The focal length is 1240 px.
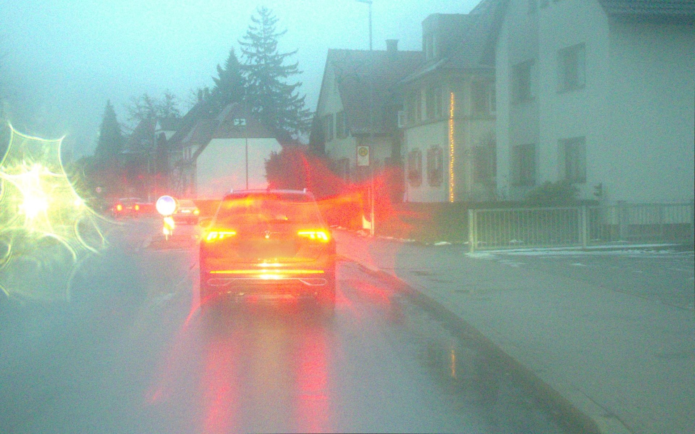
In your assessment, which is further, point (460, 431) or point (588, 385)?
point (588, 385)

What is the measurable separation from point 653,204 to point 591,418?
28.1 m

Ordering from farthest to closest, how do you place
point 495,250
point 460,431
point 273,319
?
point 495,250, point 273,319, point 460,431

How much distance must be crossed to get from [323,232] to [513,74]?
1178 inches

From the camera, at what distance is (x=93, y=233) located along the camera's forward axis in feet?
127

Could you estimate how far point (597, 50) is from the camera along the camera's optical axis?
120 ft

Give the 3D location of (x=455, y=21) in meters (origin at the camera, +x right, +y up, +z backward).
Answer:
(4.84, 8.35, -54.44)

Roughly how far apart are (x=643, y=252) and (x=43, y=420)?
23.4 metres

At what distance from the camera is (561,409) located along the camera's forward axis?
8964 millimetres

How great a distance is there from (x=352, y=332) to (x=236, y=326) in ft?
5.79

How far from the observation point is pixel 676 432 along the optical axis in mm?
7577

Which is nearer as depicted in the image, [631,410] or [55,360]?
[631,410]

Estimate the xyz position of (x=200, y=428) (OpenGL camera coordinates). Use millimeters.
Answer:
(-969, -1440, -8313)

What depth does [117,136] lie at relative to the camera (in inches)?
1521

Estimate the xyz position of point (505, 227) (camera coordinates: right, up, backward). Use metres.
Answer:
(4.53, -0.41, -34.91)

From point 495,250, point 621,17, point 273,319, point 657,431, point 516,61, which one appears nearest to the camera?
point 657,431

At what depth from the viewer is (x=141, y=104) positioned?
38750 mm

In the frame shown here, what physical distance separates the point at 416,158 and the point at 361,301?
147 feet

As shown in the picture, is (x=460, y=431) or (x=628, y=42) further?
(x=628, y=42)

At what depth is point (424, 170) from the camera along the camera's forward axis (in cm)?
5800

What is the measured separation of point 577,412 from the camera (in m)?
8.53

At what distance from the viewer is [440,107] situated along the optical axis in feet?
179

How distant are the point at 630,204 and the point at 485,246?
24.5ft
